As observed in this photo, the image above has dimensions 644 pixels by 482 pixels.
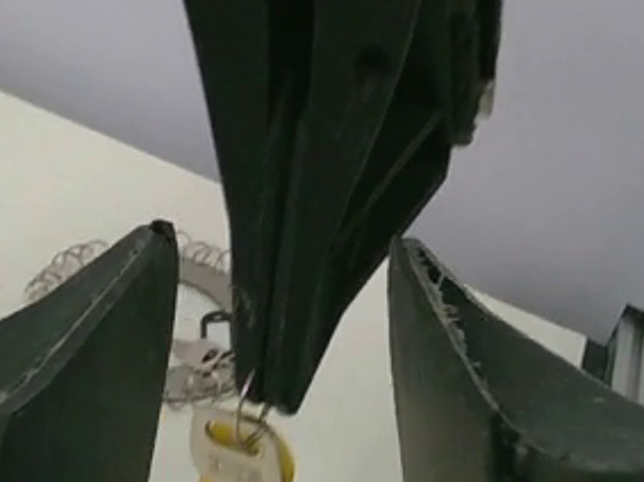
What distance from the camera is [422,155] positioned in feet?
0.73

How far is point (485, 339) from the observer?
0.323ft

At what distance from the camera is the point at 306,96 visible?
0.19 m

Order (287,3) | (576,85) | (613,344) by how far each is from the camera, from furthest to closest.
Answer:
(613,344)
(576,85)
(287,3)

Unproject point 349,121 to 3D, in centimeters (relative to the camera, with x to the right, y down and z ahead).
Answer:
(0.5, -2.4, 17.9)

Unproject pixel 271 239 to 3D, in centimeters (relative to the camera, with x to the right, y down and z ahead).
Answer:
(-1.1, -0.1, 19.3)

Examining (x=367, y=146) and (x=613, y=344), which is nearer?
(x=367, y=146)

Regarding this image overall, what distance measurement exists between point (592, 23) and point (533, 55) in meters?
0.05

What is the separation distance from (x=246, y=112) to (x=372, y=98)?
0.088 feet

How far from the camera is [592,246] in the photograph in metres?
0.70

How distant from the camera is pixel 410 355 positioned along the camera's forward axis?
0.13 metres

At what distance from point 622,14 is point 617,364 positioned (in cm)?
25.1

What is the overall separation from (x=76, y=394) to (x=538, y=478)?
0.187 ft

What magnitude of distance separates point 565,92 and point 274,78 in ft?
1.68

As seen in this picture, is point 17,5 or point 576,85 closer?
point 576,85

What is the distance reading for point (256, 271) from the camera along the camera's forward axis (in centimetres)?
19.4

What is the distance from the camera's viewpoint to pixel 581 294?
718 mm

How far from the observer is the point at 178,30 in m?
0.74

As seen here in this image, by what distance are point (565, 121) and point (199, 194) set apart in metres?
0.29

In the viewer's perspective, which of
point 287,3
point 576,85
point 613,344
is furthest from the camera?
point 613,344

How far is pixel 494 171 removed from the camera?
27.48 inches

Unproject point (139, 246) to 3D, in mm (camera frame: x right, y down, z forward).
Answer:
(-27, 1, 134)
